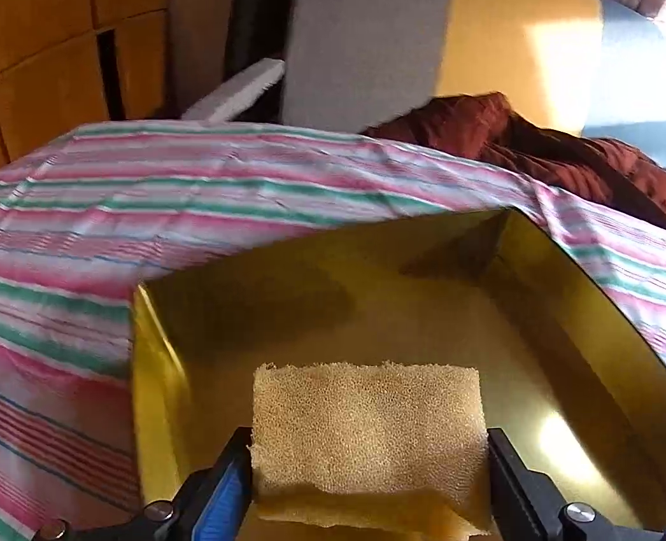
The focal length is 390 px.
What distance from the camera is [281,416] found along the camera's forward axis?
0.333ft

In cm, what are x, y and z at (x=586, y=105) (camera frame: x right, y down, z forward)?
(62.1, -44.9, 77.9)

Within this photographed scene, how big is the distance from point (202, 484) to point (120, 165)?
0.47 meters

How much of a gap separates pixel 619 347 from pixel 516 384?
0.08m

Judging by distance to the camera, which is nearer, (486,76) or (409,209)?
(409,209)

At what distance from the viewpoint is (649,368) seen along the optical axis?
0.17 metres

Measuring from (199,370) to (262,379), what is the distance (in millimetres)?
137

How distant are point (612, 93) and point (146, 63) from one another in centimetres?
130.9

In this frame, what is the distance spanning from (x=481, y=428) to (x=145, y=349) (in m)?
0.17

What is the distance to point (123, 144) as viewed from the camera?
19.18 inches

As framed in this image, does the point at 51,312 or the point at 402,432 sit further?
the point at 51,312

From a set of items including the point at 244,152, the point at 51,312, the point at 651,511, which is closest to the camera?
the point at 651,511

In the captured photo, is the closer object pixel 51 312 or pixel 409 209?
pixel 51 312

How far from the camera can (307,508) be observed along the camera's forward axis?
91 mm

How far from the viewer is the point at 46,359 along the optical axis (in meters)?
0.23

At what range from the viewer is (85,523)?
0.486ft

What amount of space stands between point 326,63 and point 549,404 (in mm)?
913

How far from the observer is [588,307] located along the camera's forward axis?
0.22 meters

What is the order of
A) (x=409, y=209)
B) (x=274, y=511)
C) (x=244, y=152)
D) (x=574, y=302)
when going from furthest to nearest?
(x=244, y=152), (x=409, y=209), (x=574, y=302), (x=274, y=511)

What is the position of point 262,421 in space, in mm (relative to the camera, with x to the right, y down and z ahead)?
(-20, 40, 100)

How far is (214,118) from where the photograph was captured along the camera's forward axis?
60.9 cm

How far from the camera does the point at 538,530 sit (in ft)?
0.19

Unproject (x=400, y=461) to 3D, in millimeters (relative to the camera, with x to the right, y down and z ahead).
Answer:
(17, 50, 93)
